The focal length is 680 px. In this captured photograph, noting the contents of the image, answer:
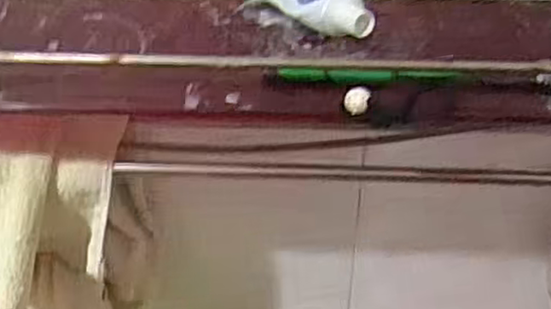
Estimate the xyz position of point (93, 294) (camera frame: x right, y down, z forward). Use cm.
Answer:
(-15.7, 12.0, 60.6)

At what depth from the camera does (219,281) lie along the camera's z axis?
2.277 feet

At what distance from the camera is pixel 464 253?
811 mm

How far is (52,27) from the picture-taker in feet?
1.375

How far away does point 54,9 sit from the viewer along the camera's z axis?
0.434m

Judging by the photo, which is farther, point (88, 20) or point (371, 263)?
point (371, 263)

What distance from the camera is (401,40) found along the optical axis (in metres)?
0.404

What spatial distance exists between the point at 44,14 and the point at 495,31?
280 mm

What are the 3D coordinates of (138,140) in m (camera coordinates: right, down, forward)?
(-0.092, -0.011, 0.466)

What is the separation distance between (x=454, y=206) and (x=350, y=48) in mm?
454

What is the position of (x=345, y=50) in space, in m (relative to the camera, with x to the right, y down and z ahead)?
(0.042, -0.062, 0.401)

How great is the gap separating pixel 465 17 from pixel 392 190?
43.5cm

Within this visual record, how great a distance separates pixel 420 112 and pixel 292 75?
0.073 meters

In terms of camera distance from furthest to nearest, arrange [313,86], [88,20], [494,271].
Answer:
[494,271] → [88,20] → [313,86]

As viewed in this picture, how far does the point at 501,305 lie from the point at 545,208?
5.32 inches

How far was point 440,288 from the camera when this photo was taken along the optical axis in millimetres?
837

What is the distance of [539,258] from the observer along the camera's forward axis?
2.447ft

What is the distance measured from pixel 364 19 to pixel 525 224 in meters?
0.457

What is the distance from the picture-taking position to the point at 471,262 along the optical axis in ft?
2.651

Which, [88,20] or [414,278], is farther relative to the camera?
[414,278]

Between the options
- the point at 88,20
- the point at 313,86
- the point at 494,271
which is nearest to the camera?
the point at 313,86

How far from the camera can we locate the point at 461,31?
0.410m
